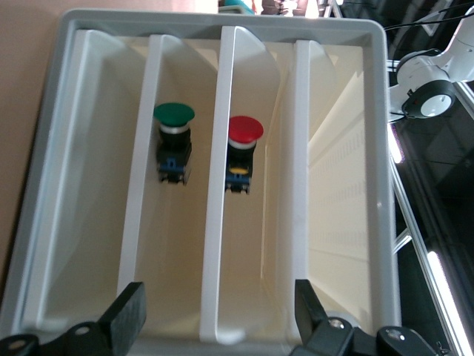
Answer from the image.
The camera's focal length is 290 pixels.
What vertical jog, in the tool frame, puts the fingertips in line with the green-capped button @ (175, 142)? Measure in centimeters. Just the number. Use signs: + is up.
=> 9.0
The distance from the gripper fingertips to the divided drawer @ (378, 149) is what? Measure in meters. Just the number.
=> 0.163
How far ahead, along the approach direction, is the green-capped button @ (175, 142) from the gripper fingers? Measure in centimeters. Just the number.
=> 12.0
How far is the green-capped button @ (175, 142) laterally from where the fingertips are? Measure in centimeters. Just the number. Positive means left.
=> 5.1
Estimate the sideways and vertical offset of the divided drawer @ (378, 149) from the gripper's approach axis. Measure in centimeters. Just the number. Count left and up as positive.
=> (-12.1, 8.2)
